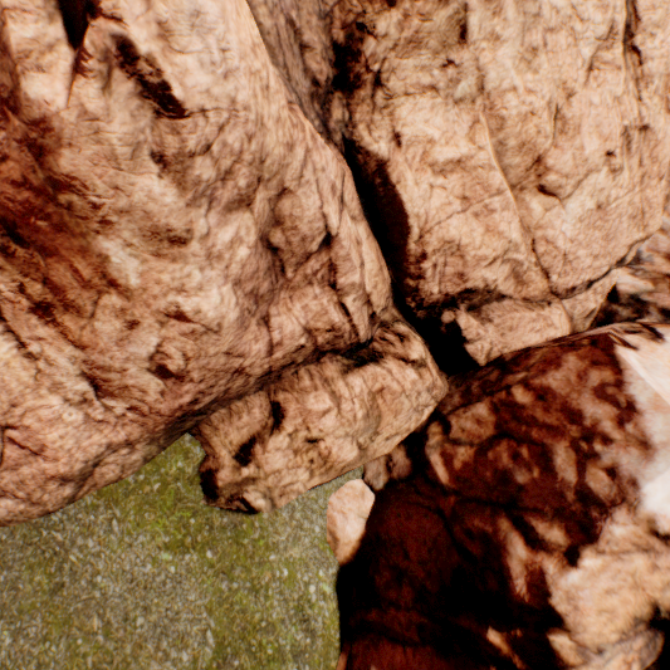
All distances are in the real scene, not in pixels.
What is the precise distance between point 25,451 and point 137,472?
1101 millimetres

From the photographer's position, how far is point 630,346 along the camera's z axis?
15.0 ft

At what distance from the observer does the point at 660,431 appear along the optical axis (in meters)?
3.51

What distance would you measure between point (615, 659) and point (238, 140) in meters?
5.18

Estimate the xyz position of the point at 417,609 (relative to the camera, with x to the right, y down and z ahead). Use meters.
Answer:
(0.87, 2.86, 4.10)

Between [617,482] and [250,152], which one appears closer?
[250,152]

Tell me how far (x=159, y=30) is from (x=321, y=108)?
6.38ft

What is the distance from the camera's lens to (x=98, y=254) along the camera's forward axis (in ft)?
10.6

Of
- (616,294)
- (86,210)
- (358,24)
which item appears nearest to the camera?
(86,210)

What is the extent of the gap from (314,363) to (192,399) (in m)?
1.44

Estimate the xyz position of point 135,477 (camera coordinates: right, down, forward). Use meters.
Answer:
(-2.32, 1.65, 4.69)

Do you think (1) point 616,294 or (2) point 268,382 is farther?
(1) point 616,294

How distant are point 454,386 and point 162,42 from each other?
4.64 m

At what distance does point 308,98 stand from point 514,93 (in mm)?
2311

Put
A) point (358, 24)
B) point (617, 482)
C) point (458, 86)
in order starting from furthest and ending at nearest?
1. point (458, 86)
2. point (358, 24)
3. point (617, 482)

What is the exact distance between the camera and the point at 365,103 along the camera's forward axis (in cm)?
418

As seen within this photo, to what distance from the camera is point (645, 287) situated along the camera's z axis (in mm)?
5551

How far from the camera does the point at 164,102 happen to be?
2680 mm

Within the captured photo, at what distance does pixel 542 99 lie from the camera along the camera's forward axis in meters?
4.58

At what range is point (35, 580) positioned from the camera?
14.9 ft

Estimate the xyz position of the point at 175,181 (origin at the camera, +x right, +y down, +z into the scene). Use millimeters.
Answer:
(-1150, -1105, 2963)

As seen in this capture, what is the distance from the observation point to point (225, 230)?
337 centimetres

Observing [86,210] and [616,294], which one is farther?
[616,294]
